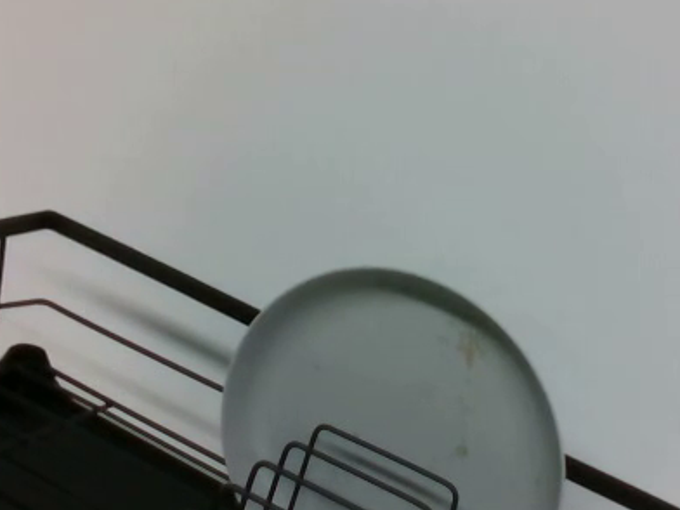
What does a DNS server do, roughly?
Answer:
Turns domain names into IP addresses
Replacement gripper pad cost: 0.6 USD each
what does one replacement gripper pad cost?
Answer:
One replacement gripper pad costs 0.6 USD.
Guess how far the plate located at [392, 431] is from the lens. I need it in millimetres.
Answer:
Somewhere near 551 mm.
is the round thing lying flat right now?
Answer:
No, it's propped upright
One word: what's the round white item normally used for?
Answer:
Eating
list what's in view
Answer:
plate, dark wire rack, pale wall
